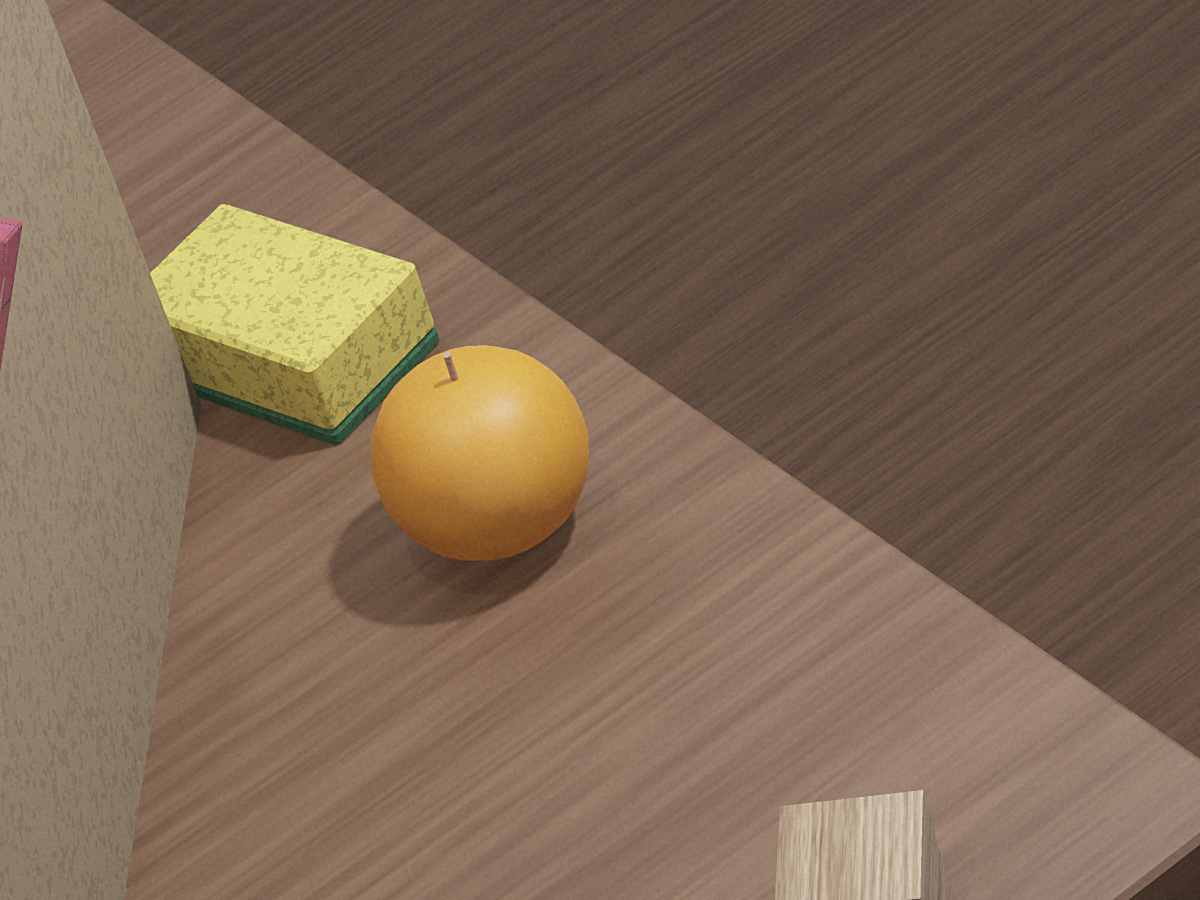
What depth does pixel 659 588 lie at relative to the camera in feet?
5.01

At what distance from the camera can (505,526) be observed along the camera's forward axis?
152.2 centimetres

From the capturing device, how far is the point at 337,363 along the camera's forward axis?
160.3 centimetres

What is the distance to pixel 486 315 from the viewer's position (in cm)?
164.9

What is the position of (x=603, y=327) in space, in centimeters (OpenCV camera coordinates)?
(0.2, -7.4, 293.6)

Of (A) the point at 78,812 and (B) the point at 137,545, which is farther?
(B) the point at 137,545

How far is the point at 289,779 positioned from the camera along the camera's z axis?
1503 millimetres

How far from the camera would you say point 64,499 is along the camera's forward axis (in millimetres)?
1480

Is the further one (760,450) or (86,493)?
(760,450)

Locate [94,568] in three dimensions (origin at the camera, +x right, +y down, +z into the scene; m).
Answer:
(-0.157, 0.037, 1.500)

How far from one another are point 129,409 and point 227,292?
0.09 metres

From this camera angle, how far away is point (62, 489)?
1.48m

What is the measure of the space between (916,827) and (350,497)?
30.0 cm

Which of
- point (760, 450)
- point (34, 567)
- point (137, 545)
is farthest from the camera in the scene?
point (760, 450)

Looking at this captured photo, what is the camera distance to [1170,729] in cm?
257.7

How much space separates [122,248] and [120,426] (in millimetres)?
66

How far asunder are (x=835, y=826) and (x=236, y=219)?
1.288ft

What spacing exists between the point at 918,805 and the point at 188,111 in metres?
0.52

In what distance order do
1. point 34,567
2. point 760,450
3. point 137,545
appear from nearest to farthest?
point 34,567 < point 137,545 < point 760,450

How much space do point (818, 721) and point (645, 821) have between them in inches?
2.43

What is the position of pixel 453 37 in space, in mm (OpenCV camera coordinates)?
(-97, -272, 3195)

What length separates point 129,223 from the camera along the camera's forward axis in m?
1.59
